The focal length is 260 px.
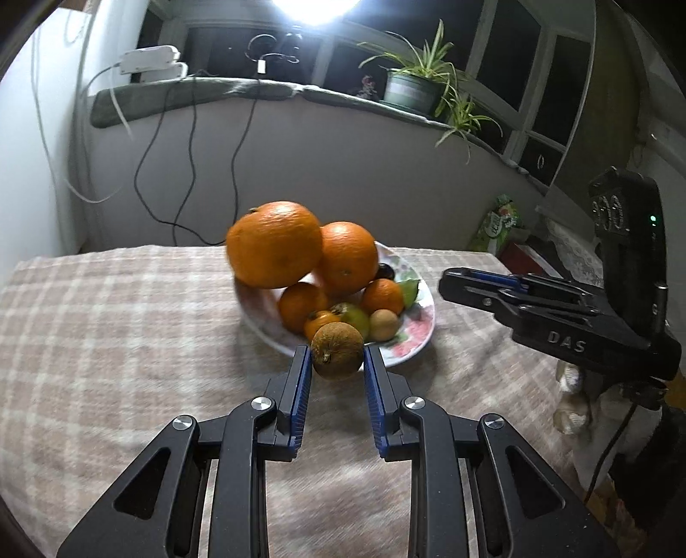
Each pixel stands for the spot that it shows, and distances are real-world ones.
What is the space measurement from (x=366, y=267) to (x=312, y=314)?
67mm

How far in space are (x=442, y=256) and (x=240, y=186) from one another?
41.3cm

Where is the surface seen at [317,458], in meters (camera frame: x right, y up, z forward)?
(-0.013, -0.109, 0.141)

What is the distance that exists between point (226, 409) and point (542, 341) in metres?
0.188

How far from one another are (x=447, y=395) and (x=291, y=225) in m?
0.183

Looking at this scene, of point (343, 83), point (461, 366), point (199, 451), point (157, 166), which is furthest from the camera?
point (343, 83)

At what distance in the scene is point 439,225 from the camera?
78.5 centimetres

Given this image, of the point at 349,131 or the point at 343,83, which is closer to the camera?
the point at 349,131

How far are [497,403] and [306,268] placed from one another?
209 millimetres

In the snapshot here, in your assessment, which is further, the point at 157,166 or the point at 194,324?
the point at 157,166

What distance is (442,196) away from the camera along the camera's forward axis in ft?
2.322

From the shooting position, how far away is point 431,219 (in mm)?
754

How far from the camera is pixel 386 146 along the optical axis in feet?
1.793

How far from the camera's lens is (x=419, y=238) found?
789mm

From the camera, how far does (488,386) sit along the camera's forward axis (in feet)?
0.693

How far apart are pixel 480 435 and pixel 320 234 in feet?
0.537

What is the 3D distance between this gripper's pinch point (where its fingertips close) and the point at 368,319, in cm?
7.7

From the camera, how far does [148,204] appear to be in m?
0.417

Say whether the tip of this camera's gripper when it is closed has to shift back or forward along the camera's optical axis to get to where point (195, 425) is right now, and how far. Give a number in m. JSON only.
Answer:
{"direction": "back", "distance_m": 0.066}

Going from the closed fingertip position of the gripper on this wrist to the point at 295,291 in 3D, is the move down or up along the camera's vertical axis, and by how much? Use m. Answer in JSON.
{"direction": "up", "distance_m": 0.030}

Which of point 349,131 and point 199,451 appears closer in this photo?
point 199,451

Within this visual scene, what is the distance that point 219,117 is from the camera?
377mm

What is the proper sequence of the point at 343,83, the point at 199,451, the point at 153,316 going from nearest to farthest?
1. the point at 199,451
2. the point at 153,316
3. the point at 343,83

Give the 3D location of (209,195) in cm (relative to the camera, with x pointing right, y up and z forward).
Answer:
(-26.4, 18.4, 47.2)

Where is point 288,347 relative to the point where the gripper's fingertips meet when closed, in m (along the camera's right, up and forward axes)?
(-0.032, -0.005, 0.034)

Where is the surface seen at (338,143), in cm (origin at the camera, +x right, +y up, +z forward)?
(0.0, 30.2, 50.7)

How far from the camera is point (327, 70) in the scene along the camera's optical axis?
93.5 centimetres
